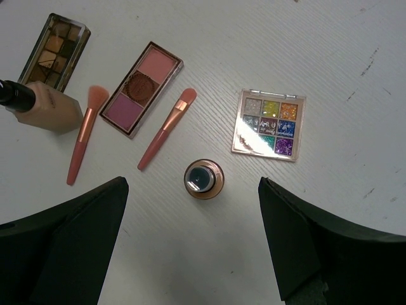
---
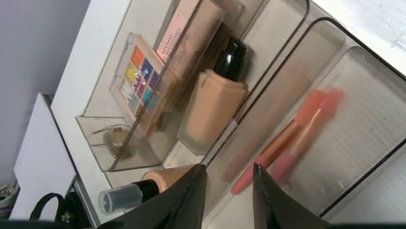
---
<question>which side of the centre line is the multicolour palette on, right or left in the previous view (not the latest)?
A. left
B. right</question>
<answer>B</answer>
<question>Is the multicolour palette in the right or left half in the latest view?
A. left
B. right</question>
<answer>A</answer>
